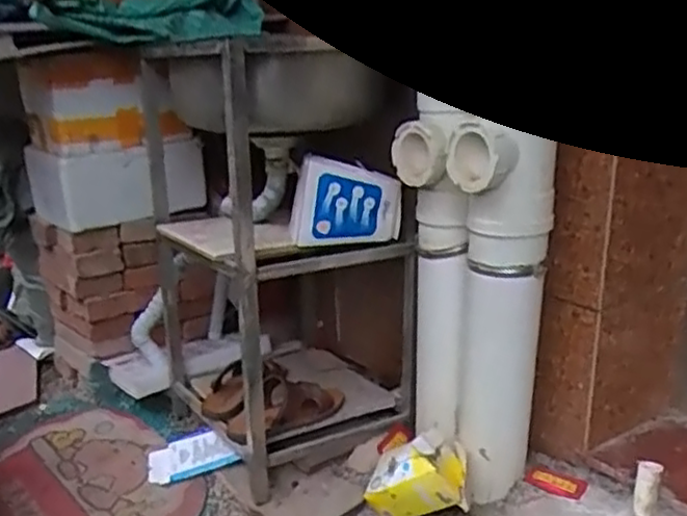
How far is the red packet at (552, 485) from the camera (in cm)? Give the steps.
Endpoints: (525, 473), (584, 493)
True span ≈ 10.0 cm
Span in the image = √((584 - 525)² + (493 - 473)²) = 62 px
Focal length ≈ 730 px
Distance from the camera = focal length × true span / span in the image = 730 × 10.0 / 62 = 117.7 cm
